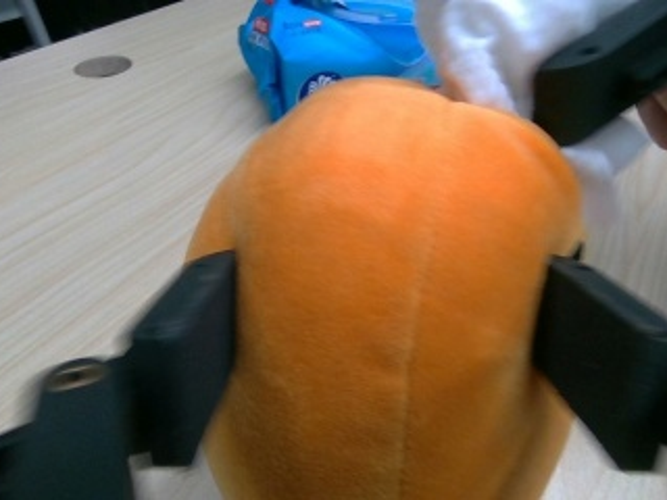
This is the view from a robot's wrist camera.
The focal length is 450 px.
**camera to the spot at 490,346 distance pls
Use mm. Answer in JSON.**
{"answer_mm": 76}

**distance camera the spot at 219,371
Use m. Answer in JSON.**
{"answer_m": 0.077}

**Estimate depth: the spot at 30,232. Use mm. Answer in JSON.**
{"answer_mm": 259}

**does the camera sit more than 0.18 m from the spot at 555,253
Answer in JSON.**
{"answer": false}

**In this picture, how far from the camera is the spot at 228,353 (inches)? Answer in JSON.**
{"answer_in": 3.2}

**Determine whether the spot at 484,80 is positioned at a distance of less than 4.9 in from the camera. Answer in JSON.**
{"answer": true}

